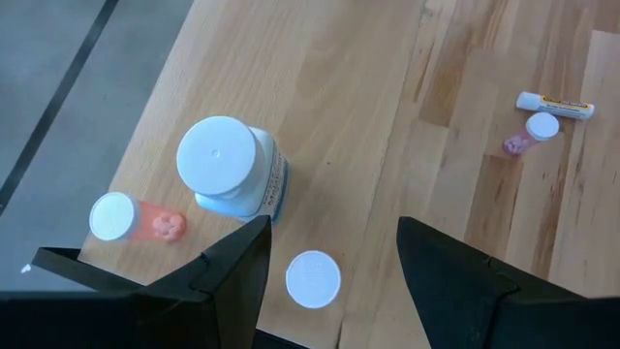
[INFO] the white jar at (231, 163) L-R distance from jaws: 48mm left
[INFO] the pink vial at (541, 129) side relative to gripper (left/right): Right
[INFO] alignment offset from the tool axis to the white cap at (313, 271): 10mm left, then 38mm down
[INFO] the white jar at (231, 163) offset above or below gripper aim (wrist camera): 12mm up
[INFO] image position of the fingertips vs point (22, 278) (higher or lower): Higher
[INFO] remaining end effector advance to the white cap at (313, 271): 28mm
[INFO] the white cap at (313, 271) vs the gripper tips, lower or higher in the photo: Lower
